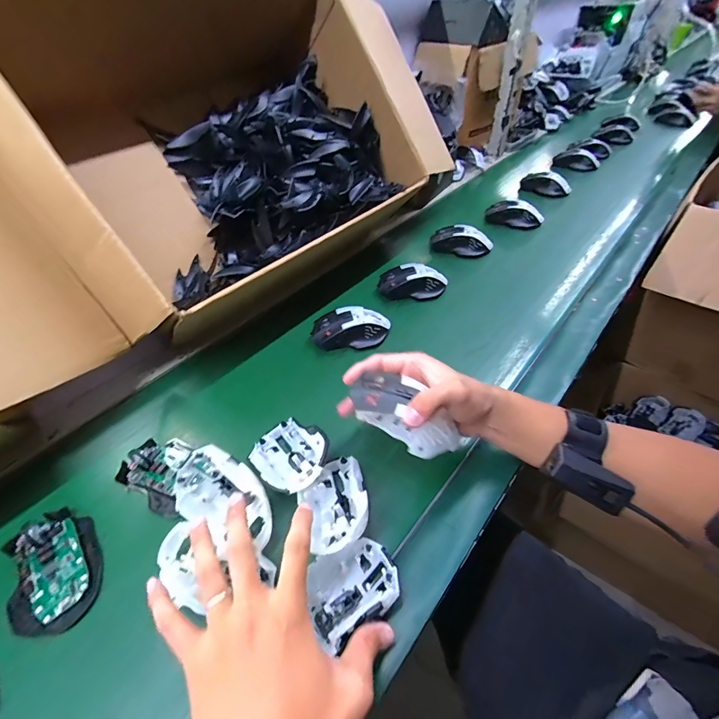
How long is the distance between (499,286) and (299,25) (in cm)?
58.4

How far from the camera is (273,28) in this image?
62.3 cm

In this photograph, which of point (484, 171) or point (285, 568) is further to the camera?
point (484, 171)

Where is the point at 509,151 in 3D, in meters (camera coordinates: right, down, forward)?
(0.450, -0.623, 1.089)

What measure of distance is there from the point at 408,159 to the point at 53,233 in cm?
56.7

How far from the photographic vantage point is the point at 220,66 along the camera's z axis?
0.628 meters

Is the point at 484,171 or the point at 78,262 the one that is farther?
the point at 484,171

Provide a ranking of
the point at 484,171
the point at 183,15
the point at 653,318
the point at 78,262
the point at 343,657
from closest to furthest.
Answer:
the point at 343,657 → the point at 78,262 → the point at 183,15 → the point at 653,318 → the point at 484,171

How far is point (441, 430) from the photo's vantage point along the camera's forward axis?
336 millimetres

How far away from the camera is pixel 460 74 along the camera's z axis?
0.957 m

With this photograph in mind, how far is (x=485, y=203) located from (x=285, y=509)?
0.999 metres

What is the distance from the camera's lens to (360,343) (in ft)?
1.765

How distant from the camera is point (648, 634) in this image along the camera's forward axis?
0.413m

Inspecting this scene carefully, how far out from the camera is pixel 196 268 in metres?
0.607

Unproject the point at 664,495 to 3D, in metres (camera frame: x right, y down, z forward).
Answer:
(0.288, 0.128, 0.343)

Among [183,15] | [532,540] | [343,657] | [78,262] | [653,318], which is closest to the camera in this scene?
[343,657]

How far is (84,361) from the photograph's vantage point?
0.422 metres

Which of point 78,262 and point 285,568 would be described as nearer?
point 285,568

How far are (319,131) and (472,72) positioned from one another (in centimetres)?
56.1

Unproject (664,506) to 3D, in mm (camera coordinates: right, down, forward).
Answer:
(289, 139, 345)

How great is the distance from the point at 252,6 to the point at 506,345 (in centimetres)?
75.1

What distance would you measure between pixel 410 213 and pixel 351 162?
0.676ft

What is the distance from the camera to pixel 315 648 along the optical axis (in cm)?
24.3
